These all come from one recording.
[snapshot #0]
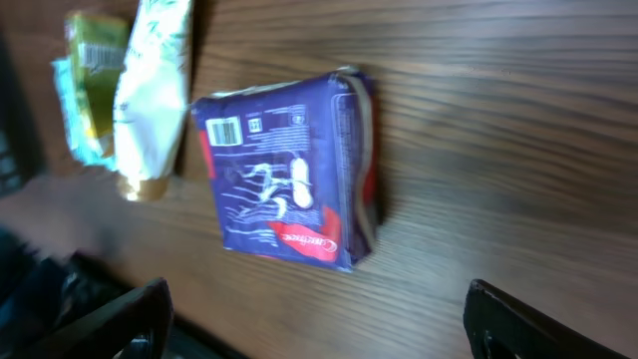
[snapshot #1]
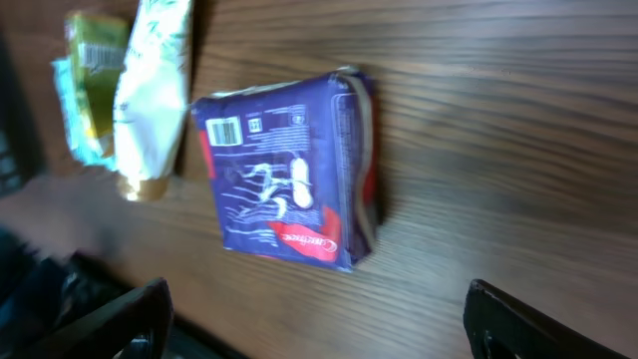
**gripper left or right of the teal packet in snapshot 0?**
right

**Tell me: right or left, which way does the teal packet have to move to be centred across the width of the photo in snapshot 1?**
right

